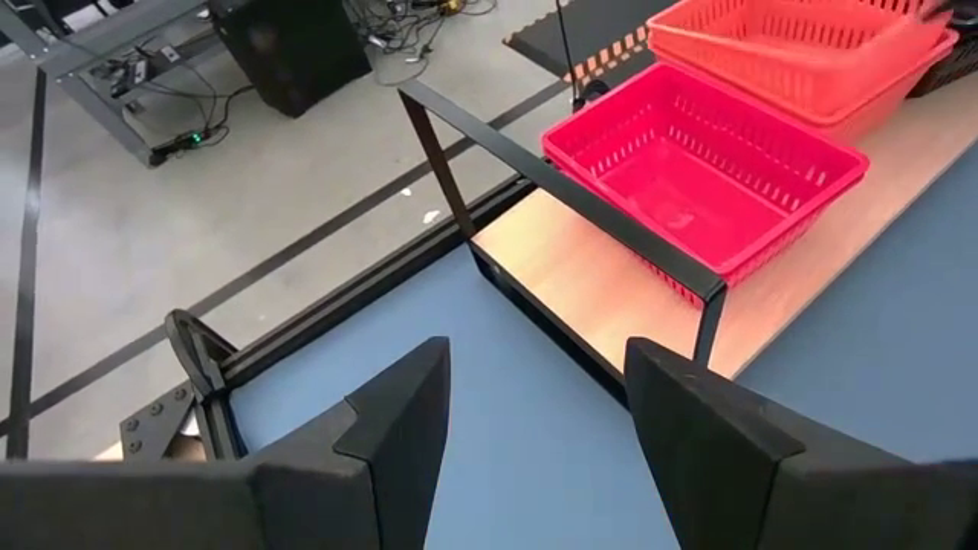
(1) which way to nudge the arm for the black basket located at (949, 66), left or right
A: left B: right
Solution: B
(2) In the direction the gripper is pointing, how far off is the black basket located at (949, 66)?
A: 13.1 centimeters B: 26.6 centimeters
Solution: B
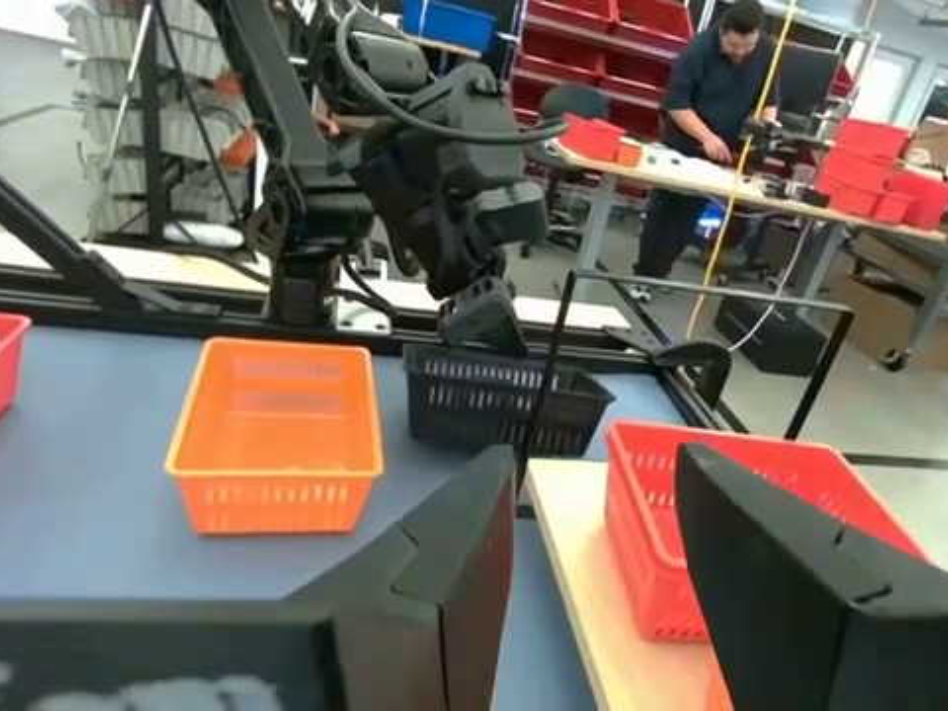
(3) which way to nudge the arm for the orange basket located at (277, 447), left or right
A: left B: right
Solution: A
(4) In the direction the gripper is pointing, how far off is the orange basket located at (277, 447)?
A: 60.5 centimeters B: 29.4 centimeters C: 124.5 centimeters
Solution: B
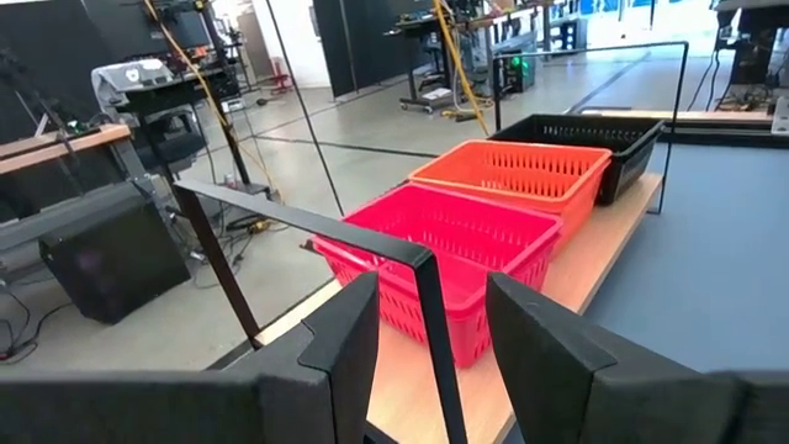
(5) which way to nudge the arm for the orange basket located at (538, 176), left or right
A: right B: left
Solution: A
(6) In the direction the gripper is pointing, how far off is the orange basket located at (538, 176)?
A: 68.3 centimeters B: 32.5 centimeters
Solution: B
